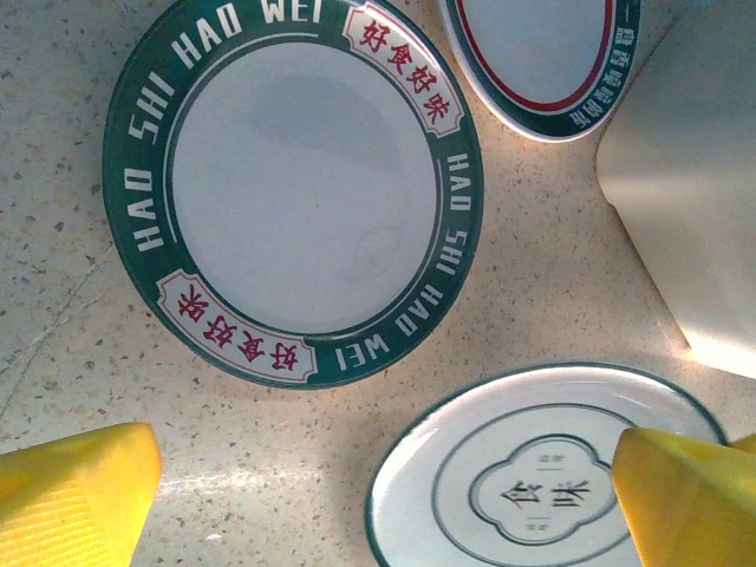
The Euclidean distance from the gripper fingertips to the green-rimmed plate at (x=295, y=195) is 14.4 centimetres.
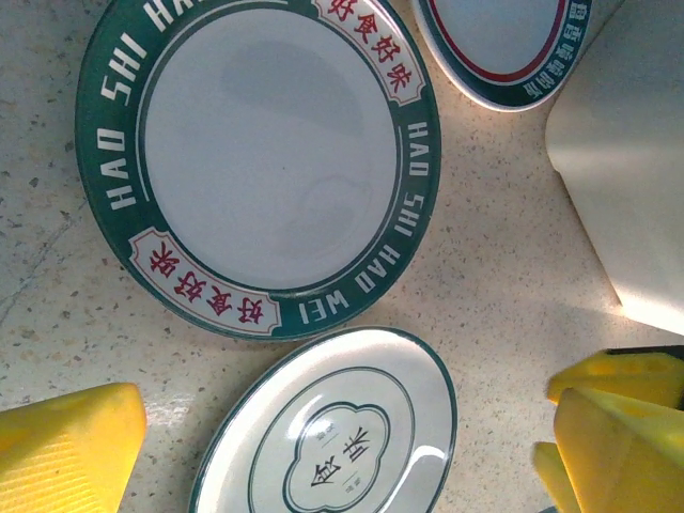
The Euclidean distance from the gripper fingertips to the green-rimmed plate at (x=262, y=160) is 13.8 centimetres.
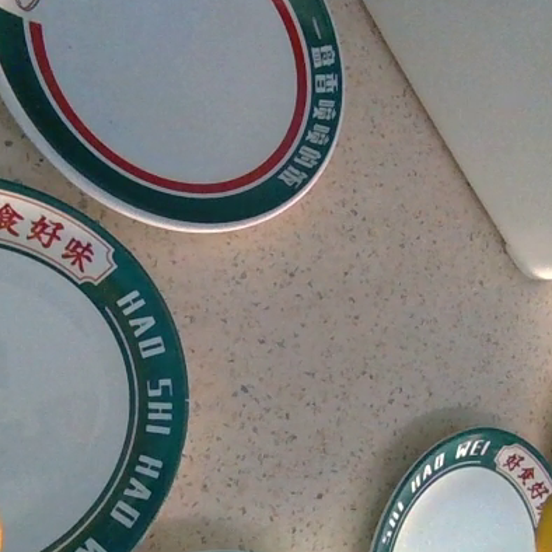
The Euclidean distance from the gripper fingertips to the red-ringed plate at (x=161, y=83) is 23.2 centimetres.
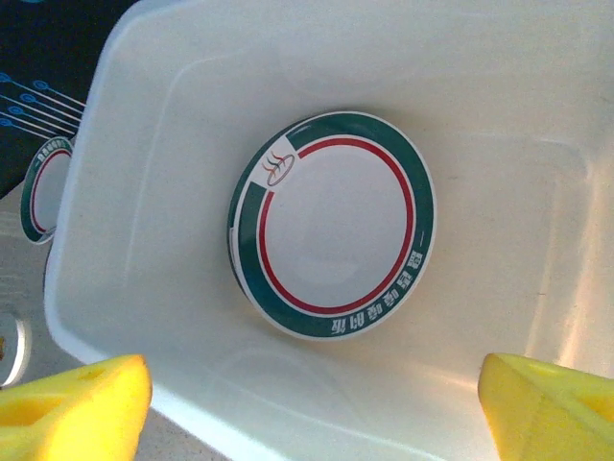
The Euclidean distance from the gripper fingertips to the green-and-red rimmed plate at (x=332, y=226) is 22.5 centimetres.
